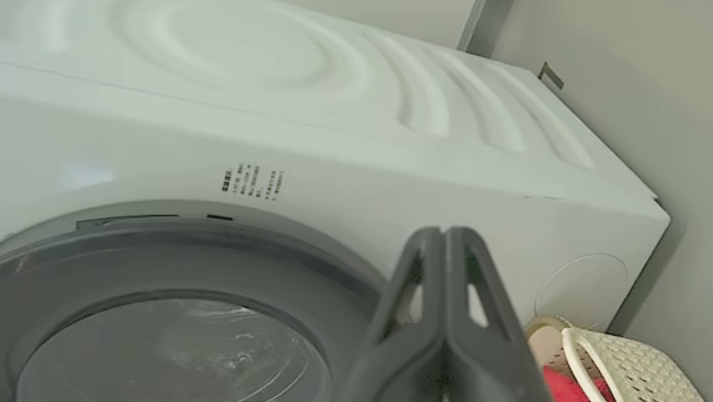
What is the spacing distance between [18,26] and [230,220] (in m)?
0.256

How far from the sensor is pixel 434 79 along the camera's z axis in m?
0.801

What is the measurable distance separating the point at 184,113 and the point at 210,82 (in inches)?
3.03

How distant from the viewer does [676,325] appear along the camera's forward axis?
62.0 cm

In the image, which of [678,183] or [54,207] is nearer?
[54,207]

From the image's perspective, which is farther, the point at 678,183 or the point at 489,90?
the point at 489,90

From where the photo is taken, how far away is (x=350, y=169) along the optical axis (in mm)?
547

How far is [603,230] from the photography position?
2.009 ft

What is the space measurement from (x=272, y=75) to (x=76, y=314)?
11.56 inches

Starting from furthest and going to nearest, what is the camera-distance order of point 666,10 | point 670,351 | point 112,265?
1. point 666,10
2. point 670,351
3. point 112,265

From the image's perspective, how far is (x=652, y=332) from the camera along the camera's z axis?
2.145 feet

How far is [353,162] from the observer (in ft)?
1.802

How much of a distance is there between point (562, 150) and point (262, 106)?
35.6 centimetres

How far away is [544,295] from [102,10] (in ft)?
1.762

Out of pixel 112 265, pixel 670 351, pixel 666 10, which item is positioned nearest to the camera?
pixel 112 265

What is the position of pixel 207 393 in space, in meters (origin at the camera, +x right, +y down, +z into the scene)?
(-0.166, 0.217, 0.707)

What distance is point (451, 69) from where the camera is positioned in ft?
2.883

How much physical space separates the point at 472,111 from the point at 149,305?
41.8 centimetres

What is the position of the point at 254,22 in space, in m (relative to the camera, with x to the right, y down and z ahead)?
(-0.122, -0.217, 0.794)

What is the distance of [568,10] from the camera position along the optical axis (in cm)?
100.8

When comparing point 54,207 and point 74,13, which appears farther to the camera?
point 74,13

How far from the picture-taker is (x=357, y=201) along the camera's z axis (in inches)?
22.03

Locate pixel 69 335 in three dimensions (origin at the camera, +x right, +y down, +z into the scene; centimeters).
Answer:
(-26.1, 12.4, 59.0)
